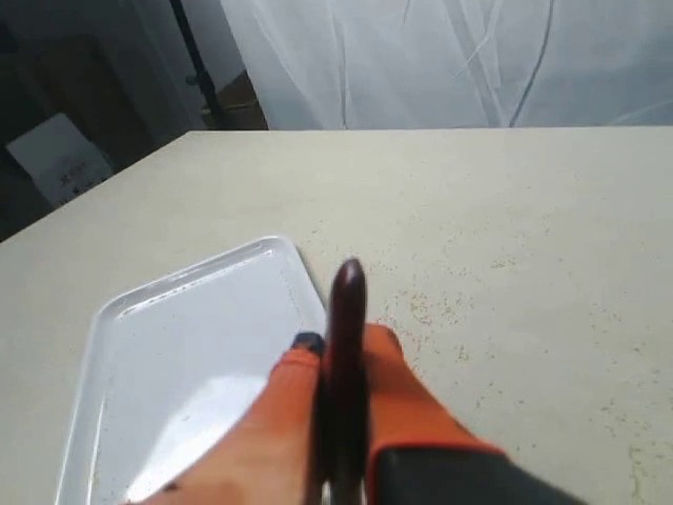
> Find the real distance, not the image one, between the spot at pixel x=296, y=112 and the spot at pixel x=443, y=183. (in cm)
About 50.1cm
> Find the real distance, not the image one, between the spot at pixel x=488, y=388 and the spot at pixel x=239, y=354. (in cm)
About 18.5cm
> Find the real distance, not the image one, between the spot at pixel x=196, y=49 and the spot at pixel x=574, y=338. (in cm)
About 86.7cm
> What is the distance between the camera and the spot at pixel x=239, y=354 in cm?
About 39.2cm
